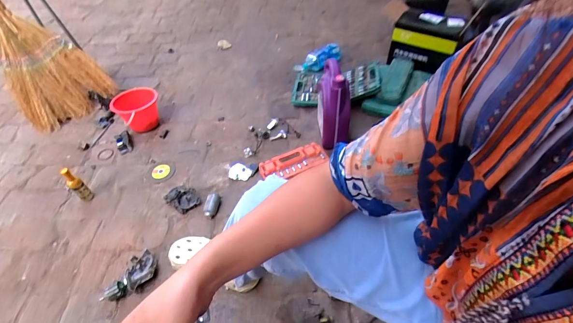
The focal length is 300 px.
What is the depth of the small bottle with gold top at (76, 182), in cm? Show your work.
Edge pixels: (60, 170), (93, 198)
Actual size ≈ 14.0 cm
Size in the image = √((93 − 60)² + (198 − 170)²) = 43 px
Distance = focal length × actual size / size in the image = 300 × 14.0 / 43 = 97.7 cm
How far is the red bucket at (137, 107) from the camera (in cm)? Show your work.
Edge pixels: (110, 109), (158, 109)
Actual size ≈ 19.8 cm
Size in the image = 158 − 110 = 48 px
Distance = focal length × actual size / size in the image = 300 × 19.8 / 48 = 123.8 cm
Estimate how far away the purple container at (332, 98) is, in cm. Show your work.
Edge pixels: (332, 58), (332, 148)
Actual size ≈ 32.5 cm
Size in the image = 148 − 58 = 90 px
Distance = focal length × actual size / size in the image = 300 × 32.5 / 90 = 108.3 cm
